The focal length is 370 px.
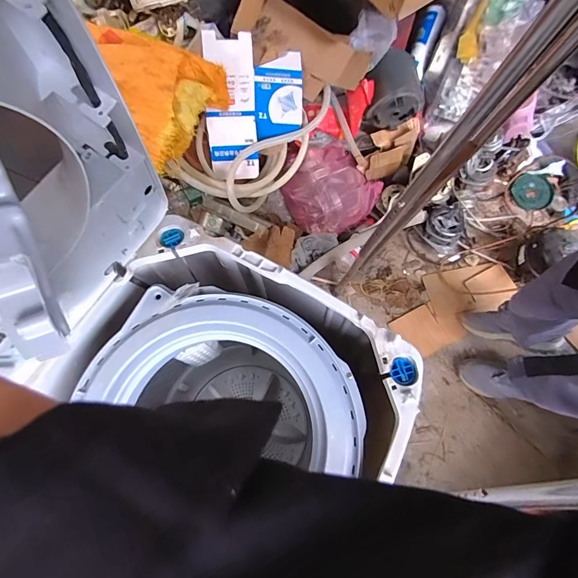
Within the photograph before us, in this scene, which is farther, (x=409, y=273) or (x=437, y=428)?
(x=409, y=273)

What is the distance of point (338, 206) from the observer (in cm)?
114.9

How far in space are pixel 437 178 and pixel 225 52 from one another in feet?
2.43

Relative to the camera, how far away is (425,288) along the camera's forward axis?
120.4 cm

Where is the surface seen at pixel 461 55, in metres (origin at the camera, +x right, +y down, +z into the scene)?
(0.512, -0.694, 1.093)

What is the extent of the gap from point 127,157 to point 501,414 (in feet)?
3.81

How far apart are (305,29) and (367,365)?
39.95 inches

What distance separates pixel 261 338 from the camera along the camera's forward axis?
524 mm

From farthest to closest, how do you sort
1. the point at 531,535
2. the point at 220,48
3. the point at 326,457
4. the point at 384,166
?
1. the point at 384,166
2. the point at 220,48
3. the point at 326,457
4. the point at 531,535

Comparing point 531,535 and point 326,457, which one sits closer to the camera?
point 531,535

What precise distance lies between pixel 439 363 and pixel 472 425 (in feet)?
0.63

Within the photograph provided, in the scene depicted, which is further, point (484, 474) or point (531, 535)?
point (484, 474)

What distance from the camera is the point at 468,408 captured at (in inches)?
42.92

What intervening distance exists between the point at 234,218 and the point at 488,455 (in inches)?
39.55

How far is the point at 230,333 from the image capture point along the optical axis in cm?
53.7

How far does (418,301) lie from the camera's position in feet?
3.90

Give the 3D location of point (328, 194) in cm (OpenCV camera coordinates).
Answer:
(12.1, -29.1, 113.3)

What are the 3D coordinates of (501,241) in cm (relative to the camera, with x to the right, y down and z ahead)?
(69.3, -15.4, 119.8)

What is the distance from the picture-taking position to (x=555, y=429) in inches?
40.17

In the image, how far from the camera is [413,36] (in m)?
1.16

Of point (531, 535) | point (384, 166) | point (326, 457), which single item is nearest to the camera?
point (531, 535)

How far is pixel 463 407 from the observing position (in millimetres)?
1092

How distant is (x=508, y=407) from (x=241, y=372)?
795 mm
